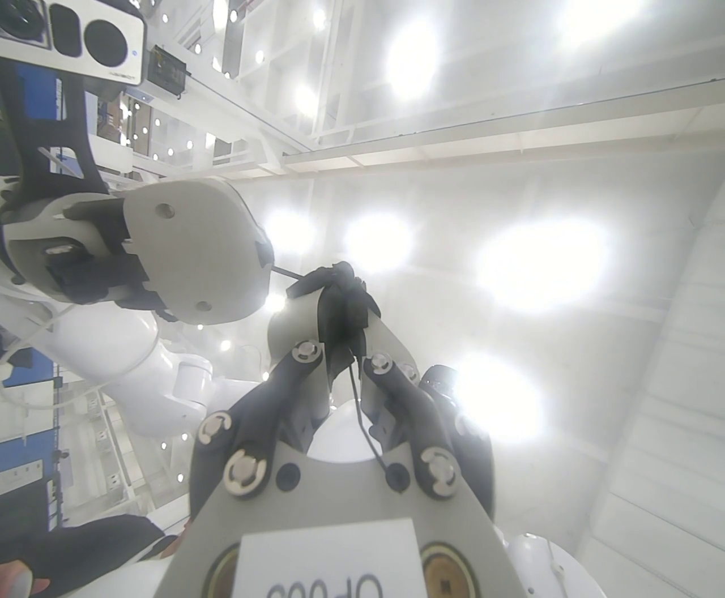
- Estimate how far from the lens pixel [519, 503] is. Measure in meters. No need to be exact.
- Looks like 5.13 m.
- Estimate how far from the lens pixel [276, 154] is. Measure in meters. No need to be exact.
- Looks like 5.89 m.
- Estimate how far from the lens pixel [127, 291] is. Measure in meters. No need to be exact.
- Looks like 0.11 m.
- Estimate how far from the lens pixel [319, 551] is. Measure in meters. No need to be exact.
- Looks like 0.05 m.
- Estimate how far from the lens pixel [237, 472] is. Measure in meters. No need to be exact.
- Looks like 0.06 m.
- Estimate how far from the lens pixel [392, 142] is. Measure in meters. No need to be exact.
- Looks like 4.73 m.
